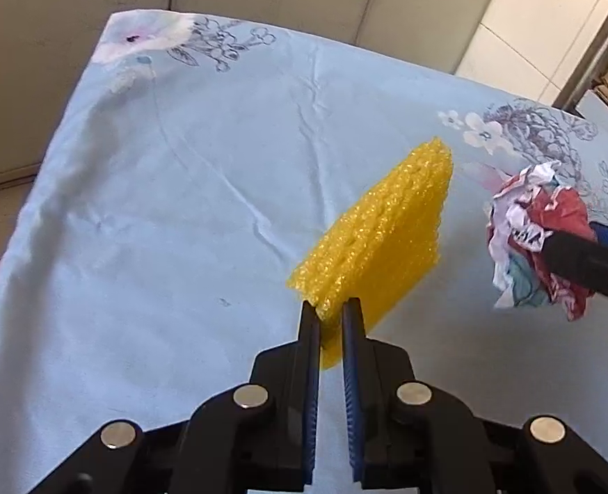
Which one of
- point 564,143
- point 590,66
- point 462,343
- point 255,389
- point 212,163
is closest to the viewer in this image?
point 255,389

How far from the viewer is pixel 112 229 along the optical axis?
192 millimetres

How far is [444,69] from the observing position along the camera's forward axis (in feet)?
3.34

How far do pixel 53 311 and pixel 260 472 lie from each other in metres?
0.14

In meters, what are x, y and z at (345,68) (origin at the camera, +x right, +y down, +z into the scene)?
(0.031, -0.139, 0.313)

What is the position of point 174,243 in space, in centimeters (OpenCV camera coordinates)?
(-6.1, -0.1, 19.8)

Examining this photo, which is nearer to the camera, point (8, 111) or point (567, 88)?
point (567, 88)

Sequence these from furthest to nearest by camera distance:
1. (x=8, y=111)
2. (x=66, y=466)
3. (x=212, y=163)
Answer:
(x=8, y=111) > (x=212, y=163) > (x=66, y=466)

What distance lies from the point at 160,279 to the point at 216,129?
10.7 centimetres

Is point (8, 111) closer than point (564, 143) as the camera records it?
No

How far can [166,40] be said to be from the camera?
0.892ft

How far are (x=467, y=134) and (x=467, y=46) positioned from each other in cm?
84.4

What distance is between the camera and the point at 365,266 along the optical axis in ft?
0.40

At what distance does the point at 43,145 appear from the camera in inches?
26.02

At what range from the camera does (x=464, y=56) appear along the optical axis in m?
1.00

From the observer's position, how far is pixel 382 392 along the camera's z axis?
0.08 m

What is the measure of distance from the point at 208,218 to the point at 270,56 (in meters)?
0.16

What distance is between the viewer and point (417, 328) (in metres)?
0.20

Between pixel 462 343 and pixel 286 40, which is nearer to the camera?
pixel 462 343

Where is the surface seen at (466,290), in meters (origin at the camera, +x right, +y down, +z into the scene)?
(0.089, 0.025, 0.223)

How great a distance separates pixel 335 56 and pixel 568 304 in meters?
0.25

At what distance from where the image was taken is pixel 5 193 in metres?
0.69

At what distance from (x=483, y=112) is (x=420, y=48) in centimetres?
69.0
